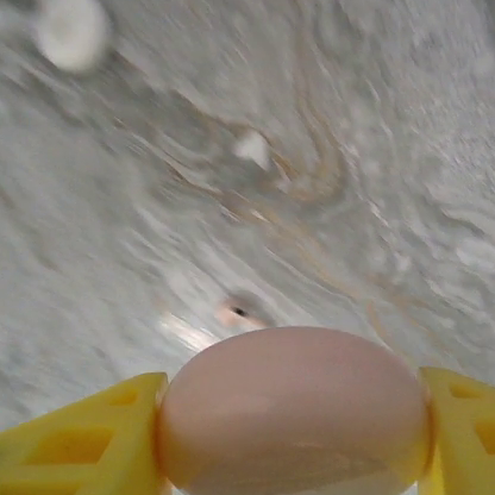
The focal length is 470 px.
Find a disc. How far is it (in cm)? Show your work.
Location: (71, 26)
Edge pixels: (43, 56), (98, 1)
Span in pixels = √((98 − 43)² + (56 − 1)²) = 78 px
Physical span ≈ 4.9 cm
Depth = focal length × physical span ÷ span in pixels = 470 × 4.9 ÷ 78 = 29.5 cm
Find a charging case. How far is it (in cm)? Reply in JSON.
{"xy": [295, 437], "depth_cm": 6.9}
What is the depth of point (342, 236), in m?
0.250
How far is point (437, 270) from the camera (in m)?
0.235
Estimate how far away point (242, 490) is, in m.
0.076
